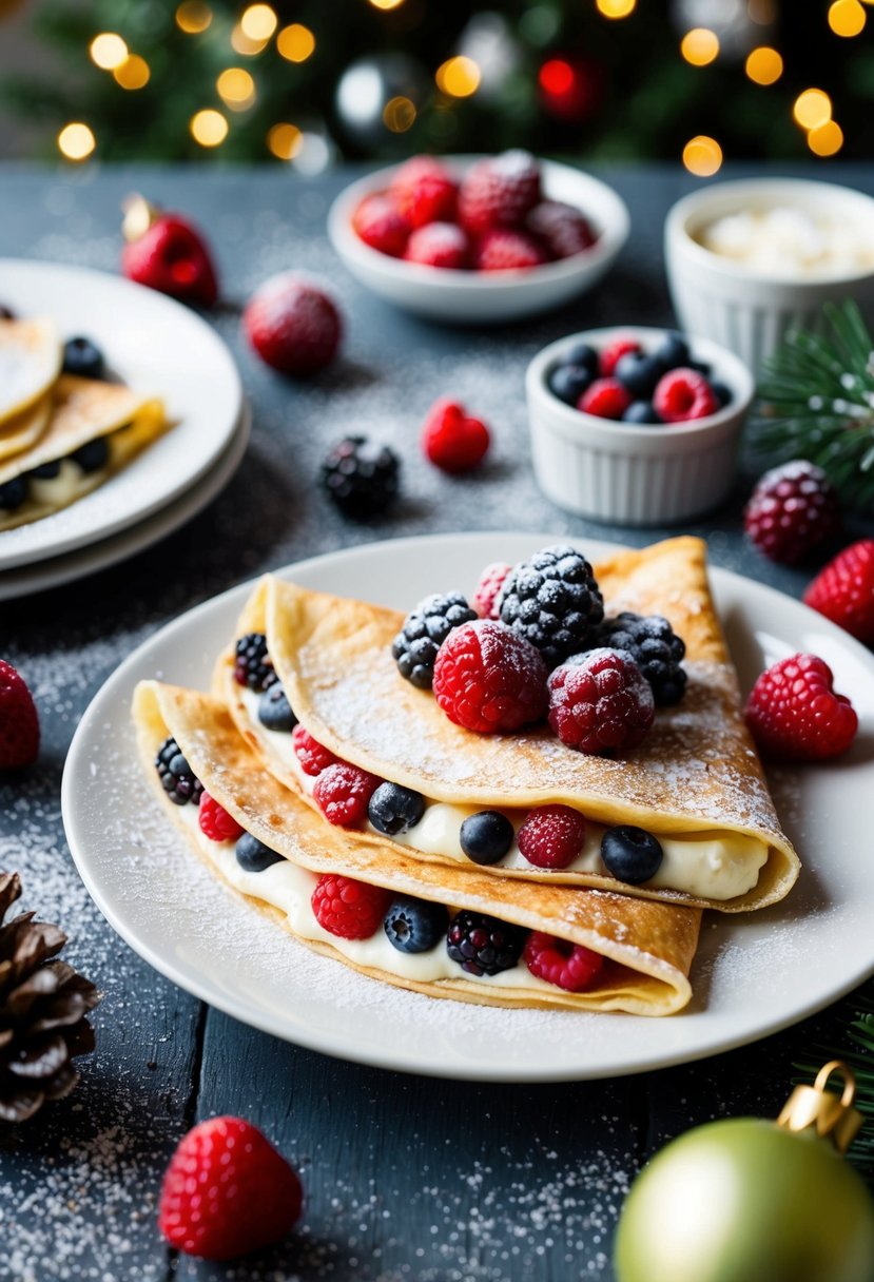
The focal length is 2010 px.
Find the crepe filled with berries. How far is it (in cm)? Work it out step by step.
Position in the image: (403, 889)
Opposite edges: (141, 758), (679, 1008)
Size in the image = sqrt((679 - 141)^2 + (1008 - 758)^2) = 593 px
Actual size ≈ 14.3 cm
Distance = focal length * actual size / size in the image = 2010 * 14.3 / 593 = 48.5 cm
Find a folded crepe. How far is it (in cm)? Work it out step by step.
Position in the image: (532, 763)
Opposite edges: (219, 660), (773, 809)
Size in the image = sqrt((773 - 219)^2 + (809 - 660)^2) = 574 px
Actual size ≈ 14.5 cm
Distance = focal length * actual size / size in the image = 2010 * 14.5 / 574 = 50.8 cm
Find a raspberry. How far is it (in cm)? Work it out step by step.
Position in the image: (227, 1191)
Opposite edges: (174, 1246), (272, 1145)
Size in the image = sqrt((272 - 174)^2 + (1246 - 1145)^2) = 141 px
Actual size ≈ 3.1 cm
Distance = focal length * actual size / size in the image = 2010 * 3.1 / 141 = 44.2 cm
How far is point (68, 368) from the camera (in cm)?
70.3
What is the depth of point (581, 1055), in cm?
45.1
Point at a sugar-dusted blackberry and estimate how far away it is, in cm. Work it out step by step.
Position in the image: (552, 603)
Opposite edges: (541, 550), (566, 657)
Size in the image = sqrt((566 - 541)^2 + (657 - 550)^2) = 110 px
Actual size ≈ 2.8 cm
Distance = focal length * actual size / size in the image = 2010 * 2.8 / 110 = 51.2 cm
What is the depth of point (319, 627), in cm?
55.7
